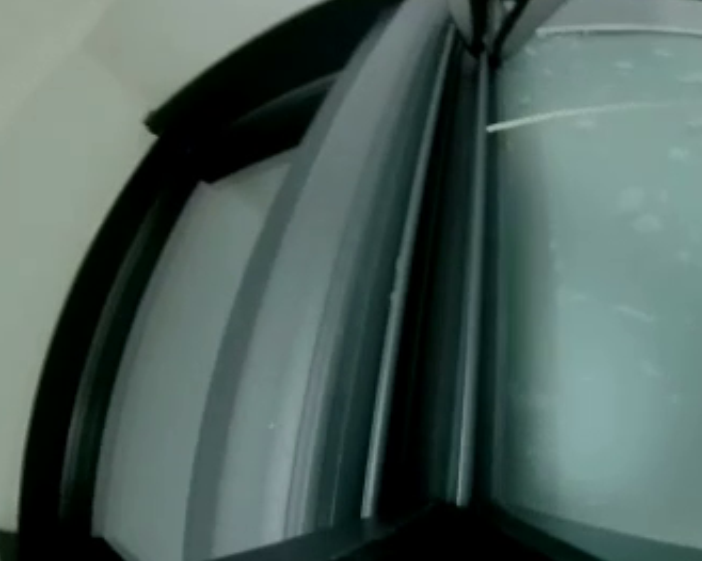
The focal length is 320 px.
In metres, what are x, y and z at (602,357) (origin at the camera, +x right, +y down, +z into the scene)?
(0.139, 0.039, 0.140)

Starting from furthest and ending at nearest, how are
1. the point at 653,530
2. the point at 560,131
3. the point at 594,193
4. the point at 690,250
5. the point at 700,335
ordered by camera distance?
the point at 560,131 → the point at 594,193 → the point at 690,250 → the point at 700,335 → the point at 653,530

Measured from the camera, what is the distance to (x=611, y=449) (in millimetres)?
113

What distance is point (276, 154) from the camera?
680 mm

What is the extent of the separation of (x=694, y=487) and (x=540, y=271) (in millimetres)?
162

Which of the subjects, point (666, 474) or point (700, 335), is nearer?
point (666, 474)

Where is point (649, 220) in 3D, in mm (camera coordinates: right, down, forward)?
(197, -54, 162)

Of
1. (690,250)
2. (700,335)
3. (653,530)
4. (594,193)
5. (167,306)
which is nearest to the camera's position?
(653,530)

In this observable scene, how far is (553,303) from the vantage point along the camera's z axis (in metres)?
0.174

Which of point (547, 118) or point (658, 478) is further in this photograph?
point (547, 118)

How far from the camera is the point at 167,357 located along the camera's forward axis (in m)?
0.487

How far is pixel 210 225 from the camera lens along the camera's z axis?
0.636 meters

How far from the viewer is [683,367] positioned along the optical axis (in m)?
0.107

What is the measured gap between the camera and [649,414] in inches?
4.19

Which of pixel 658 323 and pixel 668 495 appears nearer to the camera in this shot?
pixel 668 495

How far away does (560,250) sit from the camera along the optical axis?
0.625 feet

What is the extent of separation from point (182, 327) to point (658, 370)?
1.883 feet

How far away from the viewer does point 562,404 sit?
141 millimetres

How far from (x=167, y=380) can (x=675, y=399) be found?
0.571m

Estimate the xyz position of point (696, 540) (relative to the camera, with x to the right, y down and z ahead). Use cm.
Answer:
(15.8, 12.2, 6.0)

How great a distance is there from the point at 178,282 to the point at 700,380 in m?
0.688

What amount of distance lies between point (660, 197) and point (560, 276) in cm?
10.7

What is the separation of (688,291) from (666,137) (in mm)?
165
